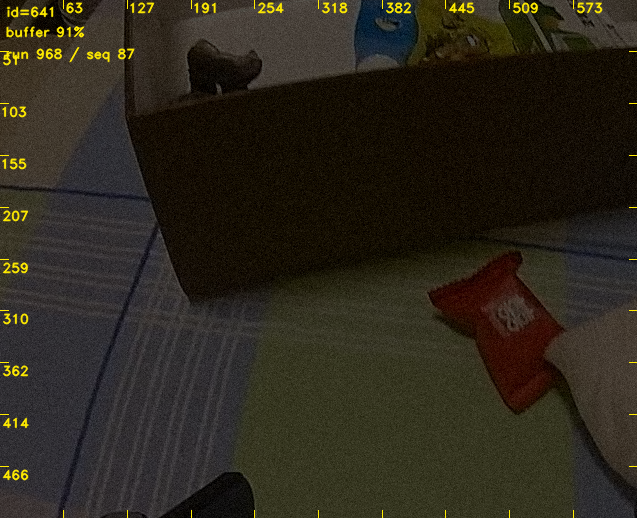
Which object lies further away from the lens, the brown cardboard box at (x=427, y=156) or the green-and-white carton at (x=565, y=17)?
the green-and-white carton
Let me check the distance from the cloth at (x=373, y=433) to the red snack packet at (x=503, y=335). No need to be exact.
approximately 7 centimetres
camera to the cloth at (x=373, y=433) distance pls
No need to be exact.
approximately 28 centimetres
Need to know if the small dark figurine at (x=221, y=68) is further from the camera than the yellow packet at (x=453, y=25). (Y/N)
N
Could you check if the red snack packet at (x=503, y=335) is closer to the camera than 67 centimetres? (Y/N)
Y
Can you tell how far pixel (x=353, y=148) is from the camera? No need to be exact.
approximately 27 centimetres
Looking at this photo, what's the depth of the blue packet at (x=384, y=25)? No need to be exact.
approximately 44 centimetres
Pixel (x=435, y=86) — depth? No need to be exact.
approximately 25 centimetres
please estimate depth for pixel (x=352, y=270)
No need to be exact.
approximately 34 centimetres
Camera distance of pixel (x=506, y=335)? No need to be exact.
approximately 29 centimetres
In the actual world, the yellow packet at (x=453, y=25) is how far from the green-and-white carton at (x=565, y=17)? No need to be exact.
approximately 8 centimetres
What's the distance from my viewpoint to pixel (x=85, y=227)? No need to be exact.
approximately 36 centimetres
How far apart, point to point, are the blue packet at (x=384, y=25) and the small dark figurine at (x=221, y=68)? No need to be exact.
approximately 14 centimetres
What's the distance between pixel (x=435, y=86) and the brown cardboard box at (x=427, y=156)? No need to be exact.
approximately 4 centimetres
